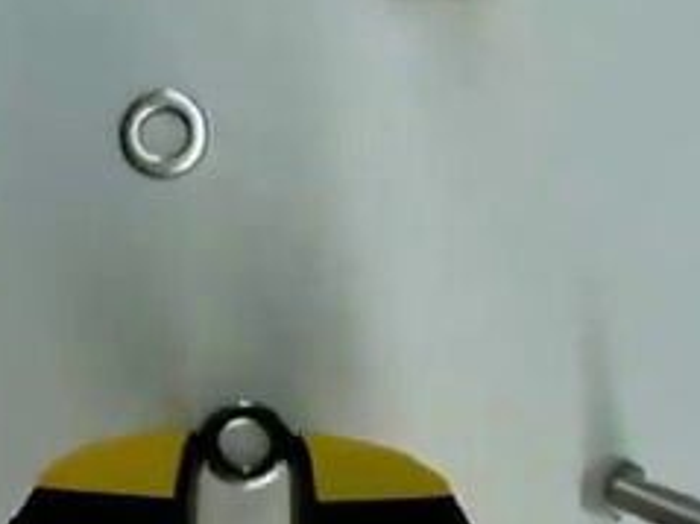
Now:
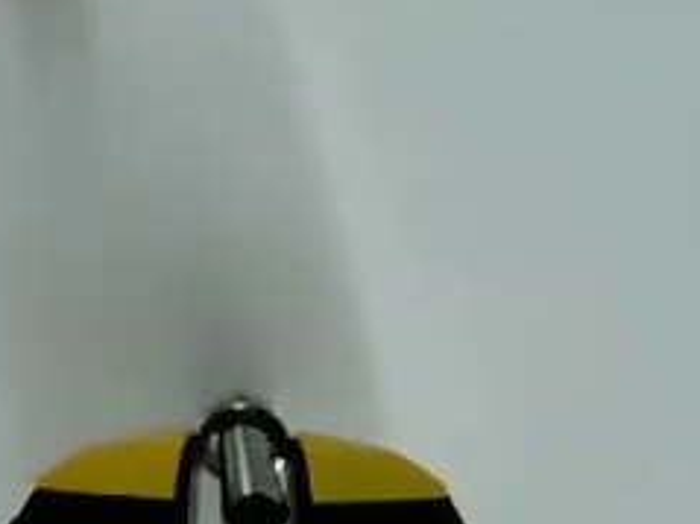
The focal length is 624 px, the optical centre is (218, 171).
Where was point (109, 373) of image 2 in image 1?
[502, 456]
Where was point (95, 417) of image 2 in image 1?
[480, 500]
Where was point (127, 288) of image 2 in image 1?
[528, 370]
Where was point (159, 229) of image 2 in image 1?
[560, 311]
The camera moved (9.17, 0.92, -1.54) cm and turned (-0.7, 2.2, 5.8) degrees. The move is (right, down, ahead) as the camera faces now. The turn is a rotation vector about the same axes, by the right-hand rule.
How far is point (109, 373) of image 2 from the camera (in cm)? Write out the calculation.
In image 1: (502, 456)
Lens distortion: too large to triangulate
Depth ≈ 14.0 cm
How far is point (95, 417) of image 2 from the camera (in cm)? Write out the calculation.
In image 1: (480, 500)
Lens distortion: too large to triangulate
Depth ≈ 13.8 cm
